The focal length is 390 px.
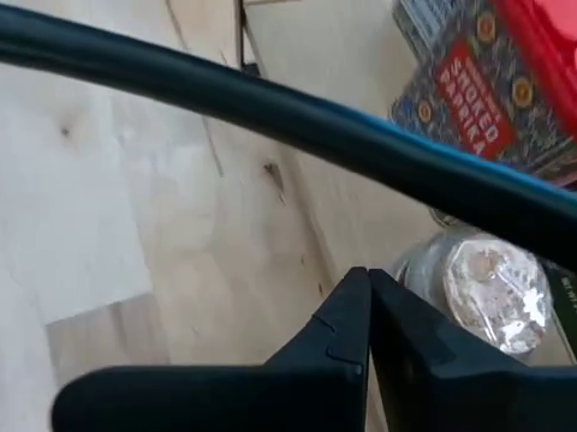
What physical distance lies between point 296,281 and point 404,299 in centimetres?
11.3

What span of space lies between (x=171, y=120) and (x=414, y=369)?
0.187 m

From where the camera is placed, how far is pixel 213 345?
0.178m

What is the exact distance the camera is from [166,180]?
20.1 cm

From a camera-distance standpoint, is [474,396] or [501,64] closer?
[474,396]

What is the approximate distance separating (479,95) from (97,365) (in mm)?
181

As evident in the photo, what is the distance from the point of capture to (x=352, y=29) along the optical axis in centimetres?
18.7

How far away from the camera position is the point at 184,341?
0.178m

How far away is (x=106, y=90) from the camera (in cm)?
21.3

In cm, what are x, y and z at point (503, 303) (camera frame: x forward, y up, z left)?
(10.0, -2.4, -5.9)

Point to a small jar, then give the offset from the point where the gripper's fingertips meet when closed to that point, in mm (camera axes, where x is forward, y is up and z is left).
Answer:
[487,282], offset (-6, 1, -32)

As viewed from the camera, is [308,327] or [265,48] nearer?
[308,327]

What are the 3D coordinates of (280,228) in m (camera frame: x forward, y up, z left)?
(0.199, -0.006, 0.003)

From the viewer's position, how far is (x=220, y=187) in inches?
7.96

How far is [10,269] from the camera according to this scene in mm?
181

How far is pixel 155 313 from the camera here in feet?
0.592

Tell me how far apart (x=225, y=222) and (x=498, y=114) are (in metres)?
0.132

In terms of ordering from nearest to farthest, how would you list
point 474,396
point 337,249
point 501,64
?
1. point 474,396
2. point 501,64
3. point 337,249
